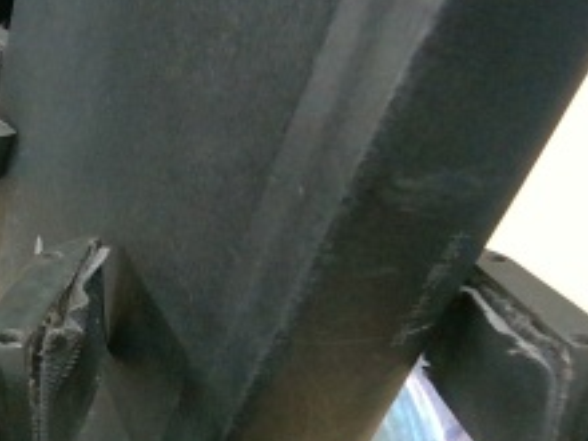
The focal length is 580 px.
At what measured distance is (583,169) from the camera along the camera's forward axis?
34.0cm

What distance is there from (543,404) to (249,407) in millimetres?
35

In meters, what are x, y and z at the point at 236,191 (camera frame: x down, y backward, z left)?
(-0.004, -0.072, 0.007)

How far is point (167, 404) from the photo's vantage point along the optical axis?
81mm

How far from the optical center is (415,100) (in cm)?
5.8

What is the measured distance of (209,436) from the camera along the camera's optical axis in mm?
73

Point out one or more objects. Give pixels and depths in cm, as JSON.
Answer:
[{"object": "black book", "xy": [281, 145], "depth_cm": 6.7}]

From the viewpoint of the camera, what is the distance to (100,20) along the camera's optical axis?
10.3 cm

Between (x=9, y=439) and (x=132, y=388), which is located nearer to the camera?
(x=9, y=439)

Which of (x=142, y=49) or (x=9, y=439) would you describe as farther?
(x=142, y=49)

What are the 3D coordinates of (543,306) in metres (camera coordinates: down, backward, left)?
(0.011, -0.078, -0.031)

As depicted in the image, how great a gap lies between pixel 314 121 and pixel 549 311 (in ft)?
0.13

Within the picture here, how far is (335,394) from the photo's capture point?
0.241 feet

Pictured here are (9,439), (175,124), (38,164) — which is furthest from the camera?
(38,164)

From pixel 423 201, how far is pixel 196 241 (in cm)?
3.0

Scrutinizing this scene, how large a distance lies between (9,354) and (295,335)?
1.26 inches

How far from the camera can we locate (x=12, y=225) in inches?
6.24

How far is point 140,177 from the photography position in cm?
8.9
